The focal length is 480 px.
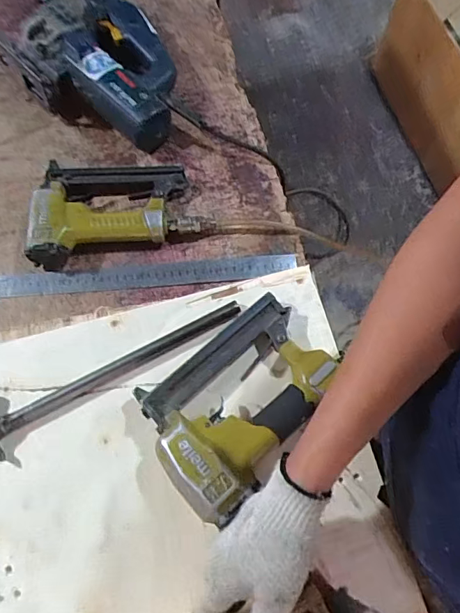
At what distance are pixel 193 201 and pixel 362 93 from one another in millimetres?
1135

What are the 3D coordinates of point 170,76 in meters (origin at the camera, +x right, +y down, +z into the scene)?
(-0.082, -0.319, 0.663)

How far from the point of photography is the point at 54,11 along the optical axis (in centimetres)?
63.9

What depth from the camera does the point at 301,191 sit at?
1462mm

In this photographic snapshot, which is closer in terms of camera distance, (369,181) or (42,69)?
(42,69)

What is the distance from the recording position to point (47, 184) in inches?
23.56

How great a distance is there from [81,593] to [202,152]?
20.87 inches

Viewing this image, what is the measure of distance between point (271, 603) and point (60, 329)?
354 mm

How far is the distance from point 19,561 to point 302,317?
1.257 ft

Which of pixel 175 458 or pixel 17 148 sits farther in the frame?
pixel 17 148

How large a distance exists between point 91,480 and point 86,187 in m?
0.353

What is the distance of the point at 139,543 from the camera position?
0.472 metres

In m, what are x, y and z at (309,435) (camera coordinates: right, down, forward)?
(0.064, 0.104, 0.387)

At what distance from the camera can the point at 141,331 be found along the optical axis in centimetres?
55.0

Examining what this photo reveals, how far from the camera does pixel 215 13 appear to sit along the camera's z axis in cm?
73.5

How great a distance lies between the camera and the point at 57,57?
626 mm

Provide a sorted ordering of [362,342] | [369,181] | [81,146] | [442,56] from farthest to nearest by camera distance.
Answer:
[369,181] → [442,56] → [81,146] → [362,342]

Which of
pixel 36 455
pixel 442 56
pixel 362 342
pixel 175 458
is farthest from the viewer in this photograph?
pixel 442 56

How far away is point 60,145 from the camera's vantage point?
0.658 meters

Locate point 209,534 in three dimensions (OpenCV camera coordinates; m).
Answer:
(-0.020, 0.220, 0.462)

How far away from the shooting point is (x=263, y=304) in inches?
20.75

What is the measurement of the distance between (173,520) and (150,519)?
0.076 feet

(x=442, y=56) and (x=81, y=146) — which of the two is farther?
(x=442, y=56)
